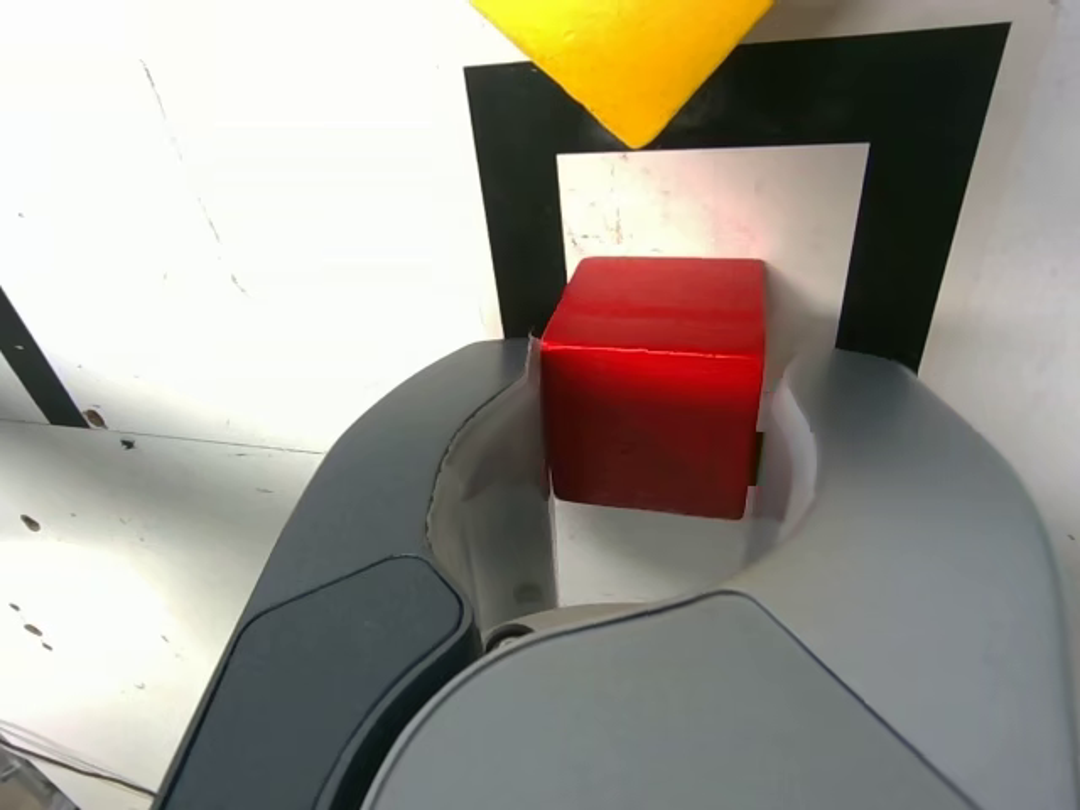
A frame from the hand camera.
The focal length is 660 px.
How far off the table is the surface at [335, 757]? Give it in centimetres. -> The surface at [335, 757] is 11.8cm above the table.
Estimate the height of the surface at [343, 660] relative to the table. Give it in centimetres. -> The surface at [343, 660] is 11.0cm above the table.
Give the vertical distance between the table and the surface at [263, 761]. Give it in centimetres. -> Measured up from the table, the surface at [263, 761] is at 12.0cm.
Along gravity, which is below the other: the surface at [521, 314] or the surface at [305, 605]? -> The one that's lower is the surface at [521, 314].
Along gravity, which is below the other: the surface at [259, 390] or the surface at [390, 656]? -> Of the surface at [259, 390] and the surface at [390, 656], the surface at [259, 390] is lower.
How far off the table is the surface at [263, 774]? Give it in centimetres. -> Measured up from the table, the surface at [263, 774] is at 12.1cm.
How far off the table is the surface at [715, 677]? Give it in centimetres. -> Relative to the table, the height of the surface at [715, 677] is 10.7cm.
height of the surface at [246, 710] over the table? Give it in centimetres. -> Measured up from the table, the surface at [246, 710] is at 11.6cm.
